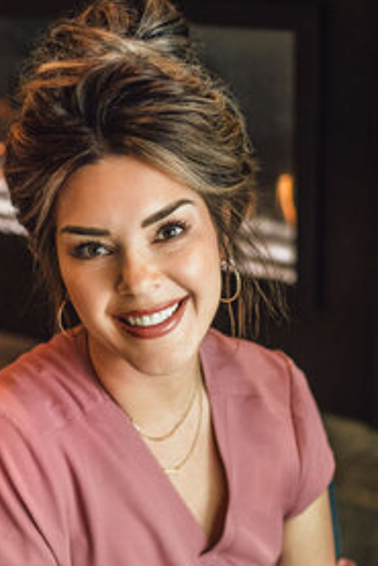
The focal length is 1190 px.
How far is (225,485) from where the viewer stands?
1.23m

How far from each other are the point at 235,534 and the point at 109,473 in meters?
0.16

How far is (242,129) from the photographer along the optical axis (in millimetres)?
1168

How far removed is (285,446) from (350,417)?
1.10m

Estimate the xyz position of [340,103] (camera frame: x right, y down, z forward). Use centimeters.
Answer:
(27, -31, 214)

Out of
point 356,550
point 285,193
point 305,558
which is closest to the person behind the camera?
point 305,558

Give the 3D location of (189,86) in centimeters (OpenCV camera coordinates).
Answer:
(0, -17, 109)

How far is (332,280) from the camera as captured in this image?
2251mm

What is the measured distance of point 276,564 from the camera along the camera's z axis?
1.28m

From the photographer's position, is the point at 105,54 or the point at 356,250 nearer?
the point at 105,54

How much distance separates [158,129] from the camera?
1.07m

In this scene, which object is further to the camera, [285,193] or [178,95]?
[285,193]

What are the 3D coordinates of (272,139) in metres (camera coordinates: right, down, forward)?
(0.17, -0.29, 2.45)

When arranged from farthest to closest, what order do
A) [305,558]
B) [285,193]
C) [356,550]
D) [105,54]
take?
[285,193], [356,550], [305,558], [105,54]

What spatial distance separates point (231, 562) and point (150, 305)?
0.30 meters

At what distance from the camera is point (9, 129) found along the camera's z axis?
1142 mm

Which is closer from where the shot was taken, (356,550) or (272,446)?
(272,446)

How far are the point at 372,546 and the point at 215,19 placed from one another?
99cm

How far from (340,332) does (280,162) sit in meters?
0.41

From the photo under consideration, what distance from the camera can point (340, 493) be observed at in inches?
81.5

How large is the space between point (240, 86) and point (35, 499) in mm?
1543

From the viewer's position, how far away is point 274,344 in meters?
2.35

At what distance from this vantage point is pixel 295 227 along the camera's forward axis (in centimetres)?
226
